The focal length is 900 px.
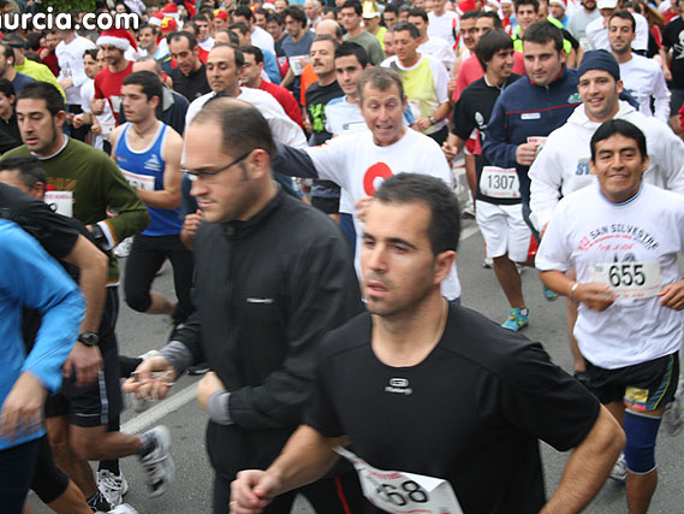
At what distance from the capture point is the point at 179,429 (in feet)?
17.4

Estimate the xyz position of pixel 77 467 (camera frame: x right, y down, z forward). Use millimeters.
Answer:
(-1247, 992, 4242)

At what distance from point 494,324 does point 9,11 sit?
1676cm

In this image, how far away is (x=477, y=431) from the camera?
2.13 meters

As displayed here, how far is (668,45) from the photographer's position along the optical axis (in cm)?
1120

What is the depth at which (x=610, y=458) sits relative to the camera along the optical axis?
2.19m

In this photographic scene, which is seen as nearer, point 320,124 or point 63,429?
point 63,429

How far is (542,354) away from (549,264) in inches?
78.8

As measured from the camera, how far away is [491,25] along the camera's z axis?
30.2 feet

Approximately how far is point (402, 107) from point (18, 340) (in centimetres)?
262

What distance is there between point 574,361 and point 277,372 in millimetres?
3432

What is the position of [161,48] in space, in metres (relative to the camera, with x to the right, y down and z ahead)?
(-2.55, -2.94, 12.71)

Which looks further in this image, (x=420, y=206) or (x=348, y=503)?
(x=348, y=503)

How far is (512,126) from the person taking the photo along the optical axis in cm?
605

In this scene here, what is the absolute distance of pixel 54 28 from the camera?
14778 mm

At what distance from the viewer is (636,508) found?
3.87 meters

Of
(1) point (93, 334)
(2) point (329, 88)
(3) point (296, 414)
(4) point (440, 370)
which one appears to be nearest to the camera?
(4) point (440, 370)

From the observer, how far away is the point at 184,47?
9.21 m

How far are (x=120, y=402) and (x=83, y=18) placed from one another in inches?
499

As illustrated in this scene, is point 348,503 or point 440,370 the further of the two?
point 348,503

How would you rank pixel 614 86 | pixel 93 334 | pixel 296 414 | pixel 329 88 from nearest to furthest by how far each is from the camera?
1. pixel 296 414
2. pixel 93 334
3. pixel 614 86
4. pixel 329 88

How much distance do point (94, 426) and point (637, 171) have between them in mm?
2692

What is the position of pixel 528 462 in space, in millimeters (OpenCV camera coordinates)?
(472, 521, 2262)
